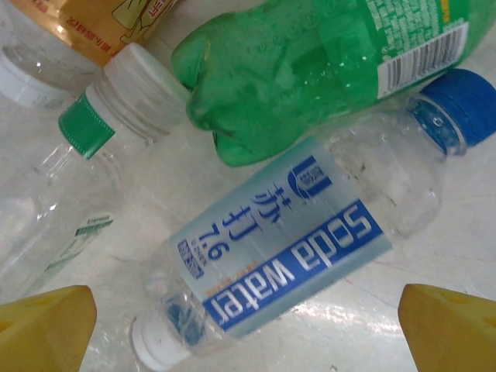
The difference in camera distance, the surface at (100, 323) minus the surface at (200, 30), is 0.080 metres.
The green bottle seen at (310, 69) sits 0.109 metres from the camera.
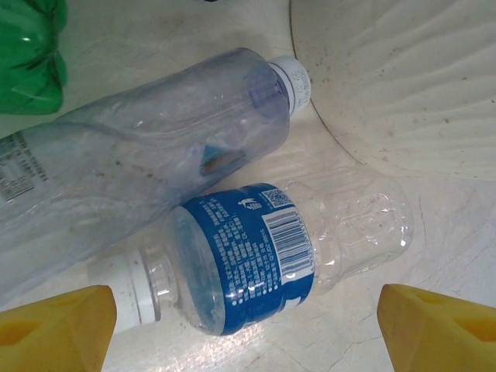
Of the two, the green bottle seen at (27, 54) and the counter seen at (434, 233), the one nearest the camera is the green bottle.
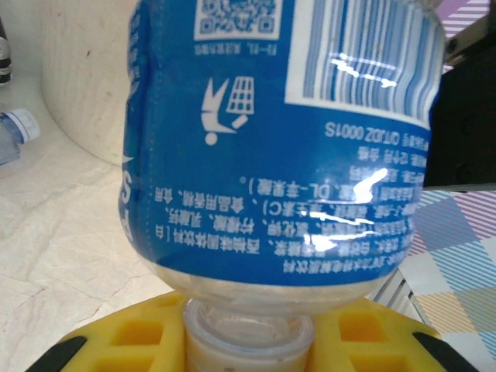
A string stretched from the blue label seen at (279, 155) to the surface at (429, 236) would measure 0.639 metres.
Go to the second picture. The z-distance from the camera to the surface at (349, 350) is 0.227 metres.
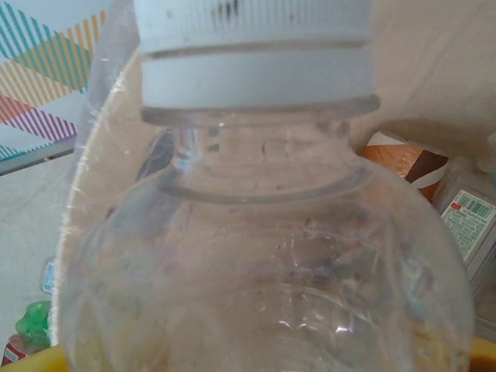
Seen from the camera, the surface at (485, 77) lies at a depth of 0.208 metres.
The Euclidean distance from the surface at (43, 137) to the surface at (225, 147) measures 0.696 metres.
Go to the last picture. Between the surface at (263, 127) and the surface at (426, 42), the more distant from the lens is the surface at (426, 42).
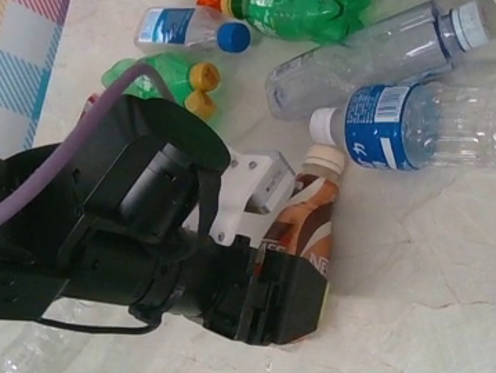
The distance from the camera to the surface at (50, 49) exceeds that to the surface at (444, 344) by 0.548 metres.
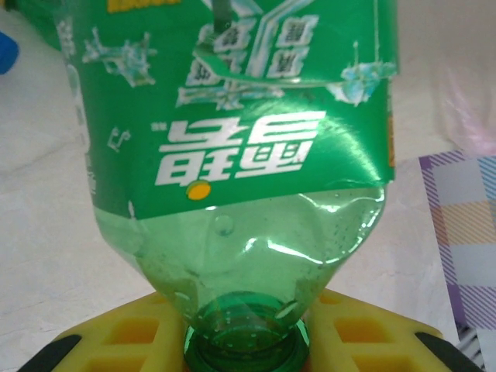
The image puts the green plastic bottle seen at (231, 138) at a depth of 0.054 metres.
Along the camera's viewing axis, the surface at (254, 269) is 0.060 metres out.
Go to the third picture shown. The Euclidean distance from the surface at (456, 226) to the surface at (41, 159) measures 0.647 metres.
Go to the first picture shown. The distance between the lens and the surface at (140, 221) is 0.184 metres.
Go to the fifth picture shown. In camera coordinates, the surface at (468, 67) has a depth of 0.413 metres.
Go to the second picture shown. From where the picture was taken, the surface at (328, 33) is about 0.173 metres away.
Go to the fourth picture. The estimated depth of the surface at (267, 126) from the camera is 0.072 metres.
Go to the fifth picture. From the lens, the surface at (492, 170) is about 0.384 metres away.
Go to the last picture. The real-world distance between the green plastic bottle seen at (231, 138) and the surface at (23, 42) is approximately 0.305 metres.
